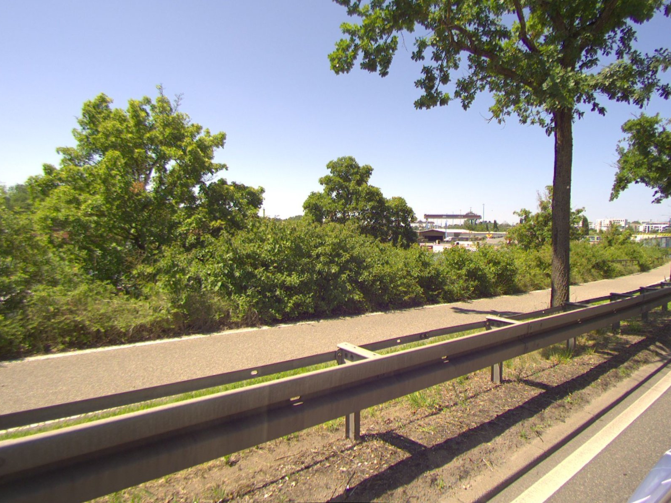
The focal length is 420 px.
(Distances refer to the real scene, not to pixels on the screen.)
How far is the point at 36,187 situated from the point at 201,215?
346 cm

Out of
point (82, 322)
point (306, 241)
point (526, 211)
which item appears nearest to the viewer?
point (82, 322)

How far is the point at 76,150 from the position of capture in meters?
8.83

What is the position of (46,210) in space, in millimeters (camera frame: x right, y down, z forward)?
(-4666, -645, 6836)

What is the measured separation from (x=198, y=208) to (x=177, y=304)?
3.19m

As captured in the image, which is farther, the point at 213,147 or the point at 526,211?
the point at 526,211

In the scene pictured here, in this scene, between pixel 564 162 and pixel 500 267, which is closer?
pixel 564 162

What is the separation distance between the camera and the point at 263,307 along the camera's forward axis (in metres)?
6.71

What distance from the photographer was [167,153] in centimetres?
769

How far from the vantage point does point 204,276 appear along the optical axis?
22.1 ft

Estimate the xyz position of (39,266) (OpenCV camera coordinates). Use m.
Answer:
(-4.41, 0.21, 6.31)

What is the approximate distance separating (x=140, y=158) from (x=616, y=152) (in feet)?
57.0

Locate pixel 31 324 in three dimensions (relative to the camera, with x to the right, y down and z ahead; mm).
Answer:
(-3416, 786, 4774)

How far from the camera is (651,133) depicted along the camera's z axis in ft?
47.4

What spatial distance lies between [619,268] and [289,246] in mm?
20237

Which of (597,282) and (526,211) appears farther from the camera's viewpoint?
(526,211)

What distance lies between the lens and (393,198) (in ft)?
59.6

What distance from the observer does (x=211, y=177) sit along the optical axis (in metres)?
8.37

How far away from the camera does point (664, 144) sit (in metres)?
14.5

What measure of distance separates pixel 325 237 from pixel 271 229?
142 cm

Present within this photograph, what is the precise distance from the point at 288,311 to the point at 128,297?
2545 mm

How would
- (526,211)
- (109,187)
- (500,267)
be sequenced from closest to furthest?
(109,187), (500,267), (526,211)

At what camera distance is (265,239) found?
7.48m
